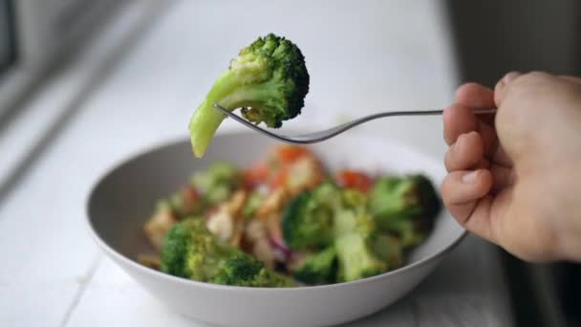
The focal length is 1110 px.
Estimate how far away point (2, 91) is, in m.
0.903
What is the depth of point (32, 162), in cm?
82.1
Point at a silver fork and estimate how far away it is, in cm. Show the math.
Location: (336, 128)
Endpoints: (214, 107), (495, 111)
Apparent span = √((495 - 214)² + (111 - 107)²) = 281 px
Actual span ≈ 14.3 cm
Distance = focal length × actual span / apparent span = 1110 × 14.3 / 281 = 56.5 cm
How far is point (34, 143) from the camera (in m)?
0.845
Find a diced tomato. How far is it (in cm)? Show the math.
Location: (355, 180)
Endpoints: (336, 176), (371, 185)
Apparent span = √((371 - 336)² + (185 - 176)²) = 36 px
Actual span ≈ 2.3 cm
Distance = focal length × actual span / apparent span = 1110 × 2.3 / 36 = 70.9 cm
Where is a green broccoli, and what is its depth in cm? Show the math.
Location: (212, 259)
Endpoints: (163, 242), (292, 285)
Apparent span = √((292 - 163)² + (285 - 242)²) = 136 px
Actual span ≈ 7.5 cm
Distance = focal length × actual span / apparent span = 1110 × 7.5 / 136 = 61.2 cm
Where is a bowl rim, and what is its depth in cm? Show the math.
Location: (233, 288)
Endpoints: (87, 210), (457, 245)
Apparent span = √((457 - 87)² + (245 - 210)²) = 372 px
Actual span ≈ 19.6 cm
Distance = focal length × actual span / apparent span = 1110 × 19.6 / 372 = 58.5 cm
